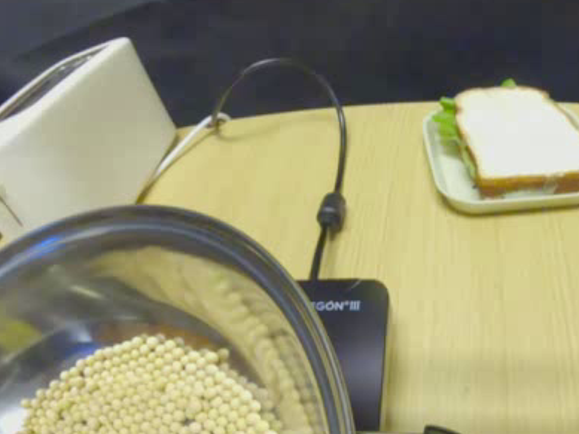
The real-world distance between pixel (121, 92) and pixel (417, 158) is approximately 30.0 cm.
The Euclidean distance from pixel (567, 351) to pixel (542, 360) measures 1.8 cm.
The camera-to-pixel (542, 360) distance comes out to 24.2 cm.
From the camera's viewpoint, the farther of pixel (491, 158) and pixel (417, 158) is pixel (417, 158).
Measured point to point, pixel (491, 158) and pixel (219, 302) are 24.3 cm apart.
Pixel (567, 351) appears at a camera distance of 24.1 cm.
